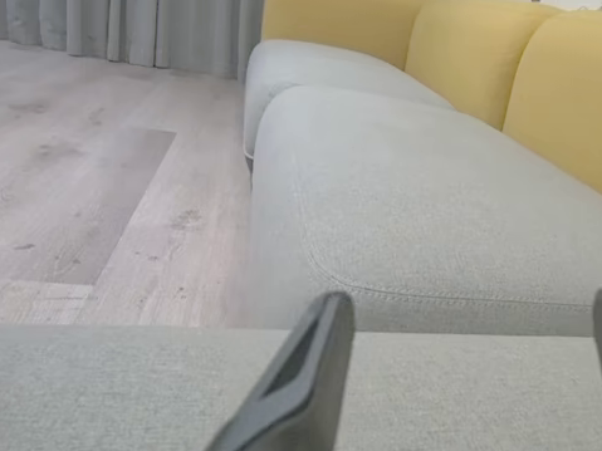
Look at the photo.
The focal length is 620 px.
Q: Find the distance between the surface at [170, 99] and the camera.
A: 2.764m
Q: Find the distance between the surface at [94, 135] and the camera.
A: 2.119m
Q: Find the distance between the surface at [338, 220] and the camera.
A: 0.665m
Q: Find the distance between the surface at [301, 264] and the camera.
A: 0.620m
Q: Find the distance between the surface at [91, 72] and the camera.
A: 3.041m
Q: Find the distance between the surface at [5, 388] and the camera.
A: 0.312m
